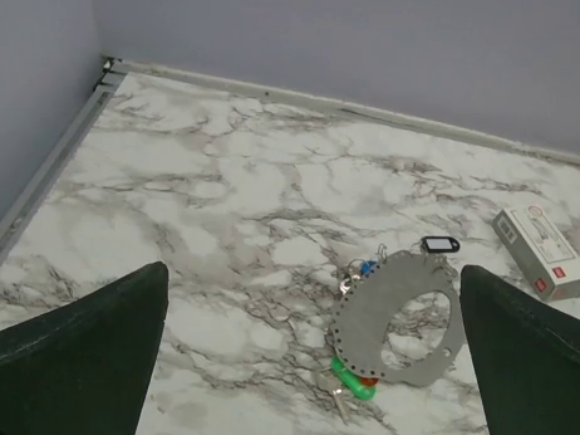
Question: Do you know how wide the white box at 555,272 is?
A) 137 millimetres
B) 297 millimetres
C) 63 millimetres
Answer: C

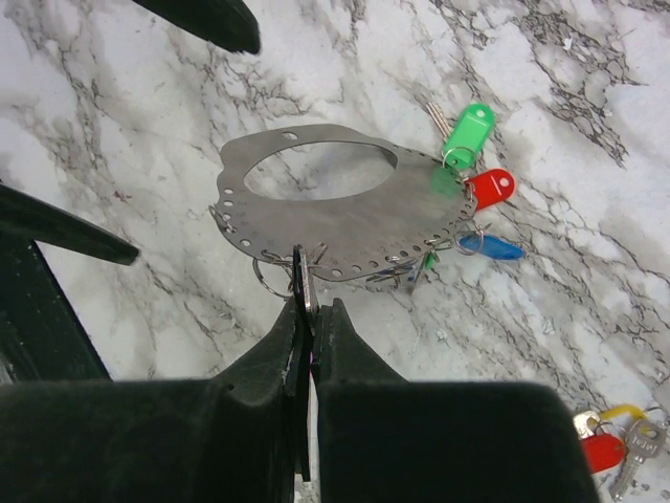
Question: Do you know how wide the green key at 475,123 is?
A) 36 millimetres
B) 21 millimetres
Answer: B

